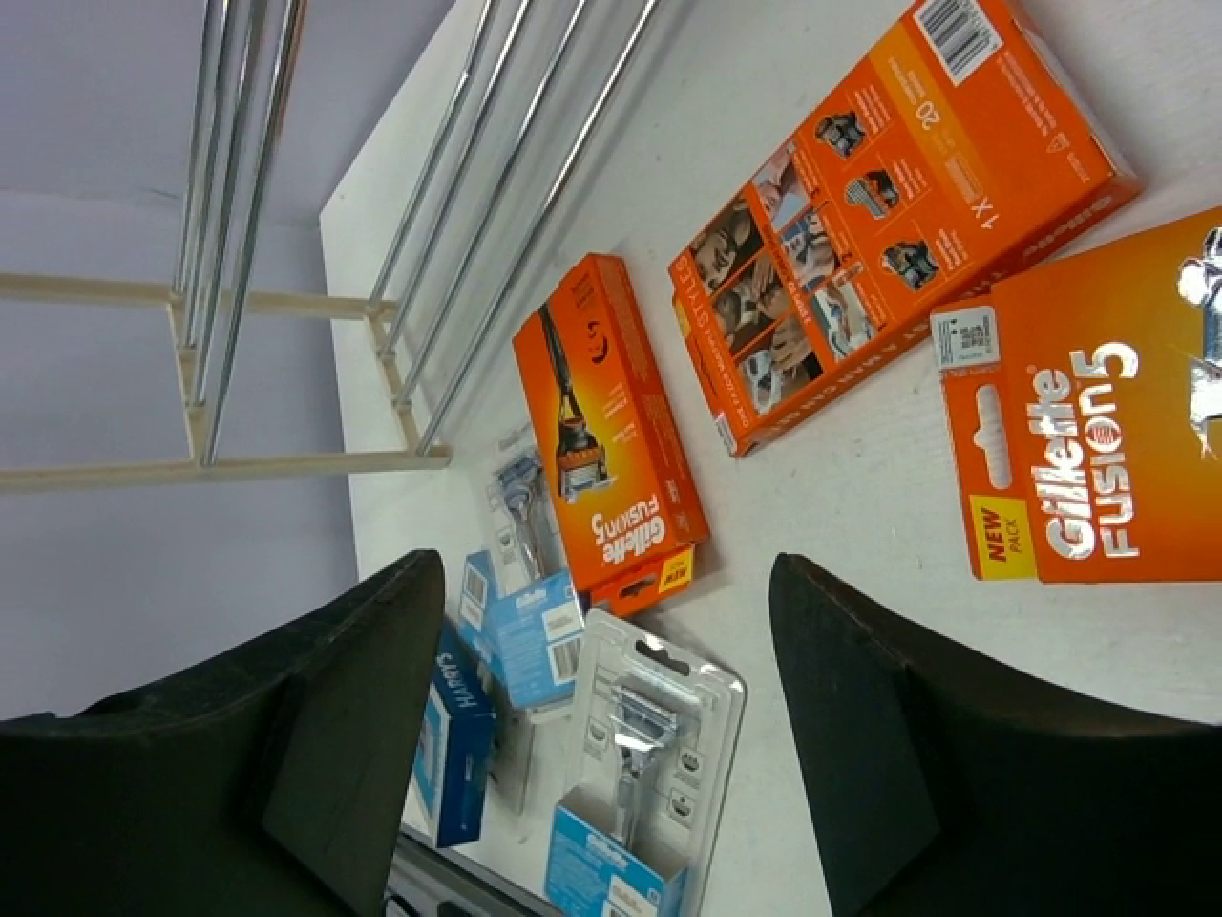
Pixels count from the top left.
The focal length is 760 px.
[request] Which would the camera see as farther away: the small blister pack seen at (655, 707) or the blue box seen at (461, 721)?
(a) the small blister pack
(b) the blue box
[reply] (b) the blue box
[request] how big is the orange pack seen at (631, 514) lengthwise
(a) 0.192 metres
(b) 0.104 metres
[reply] (a) 0.192 metres
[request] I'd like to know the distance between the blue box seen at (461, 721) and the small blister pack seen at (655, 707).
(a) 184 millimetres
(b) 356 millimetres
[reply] (a) 184 millimetres
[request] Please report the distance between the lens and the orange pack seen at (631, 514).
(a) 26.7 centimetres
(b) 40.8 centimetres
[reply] (b) 40.8 centimetres
